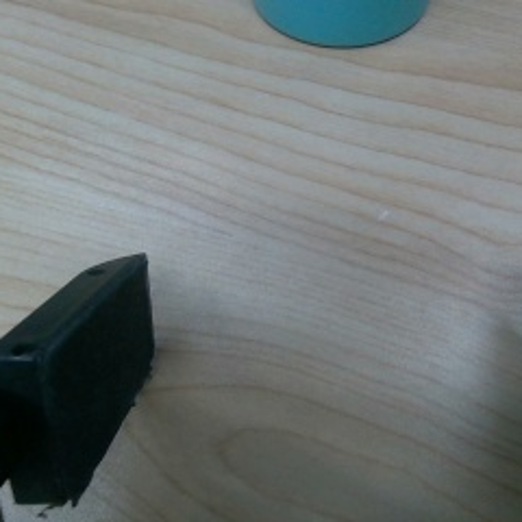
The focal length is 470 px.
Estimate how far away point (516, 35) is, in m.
0.145
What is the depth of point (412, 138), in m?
0.126
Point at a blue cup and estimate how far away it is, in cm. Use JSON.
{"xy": [325, 22], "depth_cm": 13.6}
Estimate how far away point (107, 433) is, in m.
0.070
